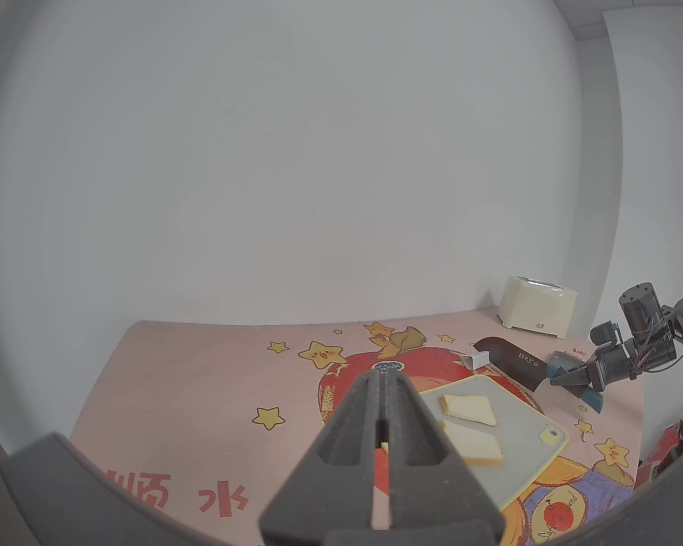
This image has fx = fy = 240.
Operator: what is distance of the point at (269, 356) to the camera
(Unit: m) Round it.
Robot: Around 0.39 metres.
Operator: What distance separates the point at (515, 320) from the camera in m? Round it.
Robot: Around 0.62 metres.
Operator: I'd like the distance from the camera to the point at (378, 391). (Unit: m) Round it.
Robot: Around 0.07 metres.
